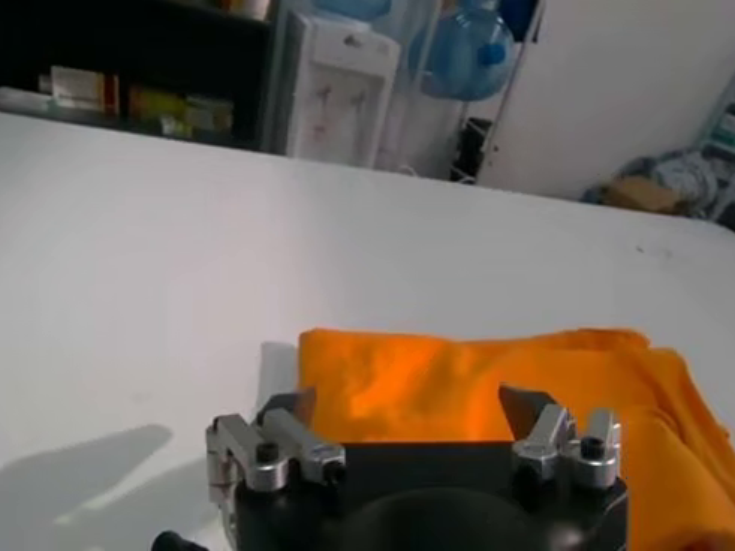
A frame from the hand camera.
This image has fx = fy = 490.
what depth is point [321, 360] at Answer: 29.4 cm
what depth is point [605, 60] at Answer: 206.1 cm
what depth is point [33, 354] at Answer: 27.1 cm
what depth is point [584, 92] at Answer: 211.8 cm
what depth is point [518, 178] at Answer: 228.8 cm
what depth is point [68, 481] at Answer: 21.6 cm
